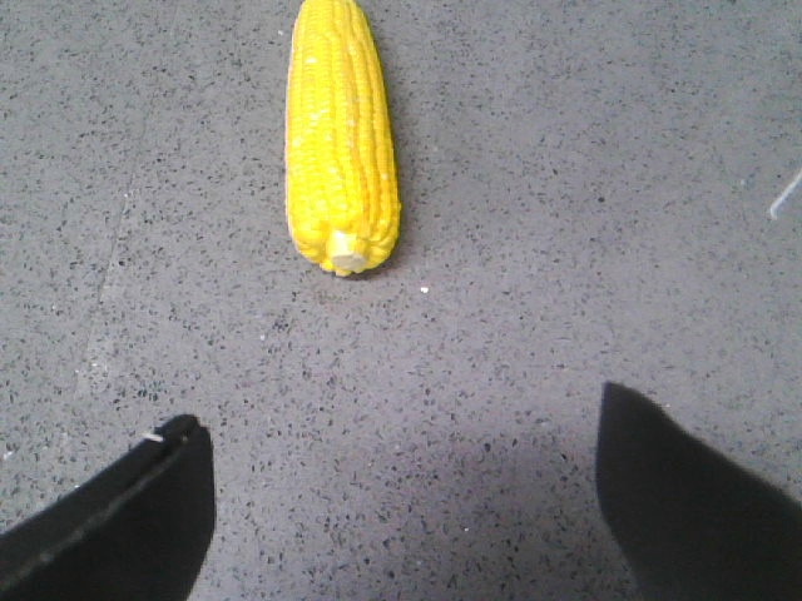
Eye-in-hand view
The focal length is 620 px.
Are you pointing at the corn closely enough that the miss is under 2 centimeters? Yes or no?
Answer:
No
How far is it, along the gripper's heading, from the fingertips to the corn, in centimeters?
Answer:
About 18 centimeters
